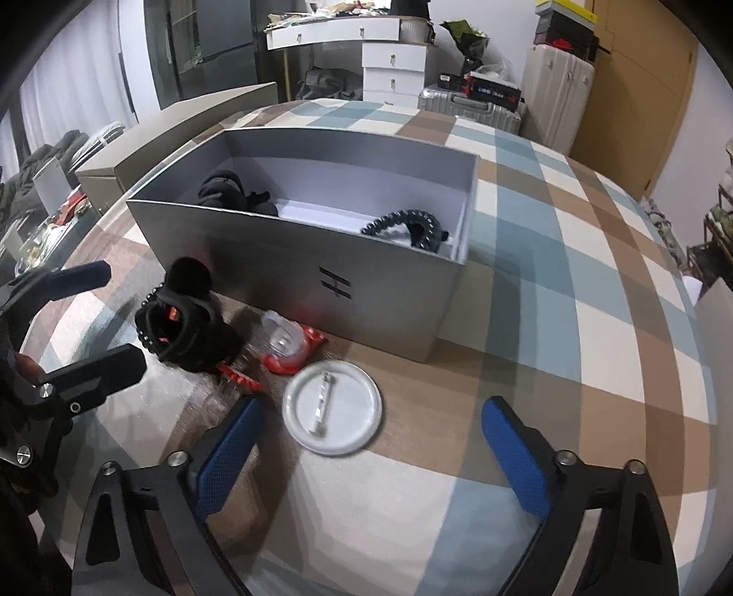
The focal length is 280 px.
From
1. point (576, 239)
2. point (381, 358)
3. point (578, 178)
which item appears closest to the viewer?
point (381, 358)

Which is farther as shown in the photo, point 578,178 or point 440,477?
point 578,178

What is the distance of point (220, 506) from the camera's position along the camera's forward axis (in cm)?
6.2

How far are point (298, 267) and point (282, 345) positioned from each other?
36mm

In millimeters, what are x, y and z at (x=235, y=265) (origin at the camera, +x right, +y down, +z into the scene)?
(-65, -24, 117)

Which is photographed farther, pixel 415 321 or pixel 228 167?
pixel 228 167

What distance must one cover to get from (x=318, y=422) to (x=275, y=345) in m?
0.038

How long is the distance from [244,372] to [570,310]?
0.195 m

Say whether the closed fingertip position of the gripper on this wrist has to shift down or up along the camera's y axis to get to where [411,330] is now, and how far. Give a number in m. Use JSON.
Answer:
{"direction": "up", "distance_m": 0.032}

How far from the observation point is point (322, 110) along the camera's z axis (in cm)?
36.2

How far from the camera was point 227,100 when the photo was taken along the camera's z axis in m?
0.321

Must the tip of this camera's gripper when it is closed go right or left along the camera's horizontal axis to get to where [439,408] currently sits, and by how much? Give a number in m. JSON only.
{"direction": "right", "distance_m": 0.027}

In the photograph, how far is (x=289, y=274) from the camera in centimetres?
10.9

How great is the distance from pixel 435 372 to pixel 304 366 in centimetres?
6.1

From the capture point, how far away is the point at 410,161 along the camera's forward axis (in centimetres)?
14.4

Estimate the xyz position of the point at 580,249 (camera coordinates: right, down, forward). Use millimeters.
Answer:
(177, -60, 191)

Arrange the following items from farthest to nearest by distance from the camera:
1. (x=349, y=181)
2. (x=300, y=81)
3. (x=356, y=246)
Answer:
(x=300, y=81) > (x=349, y=181) > (x=356, y=246)

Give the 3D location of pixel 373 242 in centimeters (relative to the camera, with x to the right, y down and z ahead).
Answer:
(-0.1, -2.2, 8.1)

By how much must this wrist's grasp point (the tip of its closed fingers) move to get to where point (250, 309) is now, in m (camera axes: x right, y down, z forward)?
(-0.069, -0.041, 0.014)

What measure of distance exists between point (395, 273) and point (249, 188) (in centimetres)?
17.4

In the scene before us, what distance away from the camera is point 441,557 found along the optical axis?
81 mm

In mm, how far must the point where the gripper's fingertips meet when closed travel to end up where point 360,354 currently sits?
22

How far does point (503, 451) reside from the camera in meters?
0.088

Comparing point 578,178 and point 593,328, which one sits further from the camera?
point 578,178

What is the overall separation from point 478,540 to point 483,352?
0.298ft

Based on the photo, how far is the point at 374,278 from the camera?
0.094 meters

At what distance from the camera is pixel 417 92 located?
112.6 centimetres
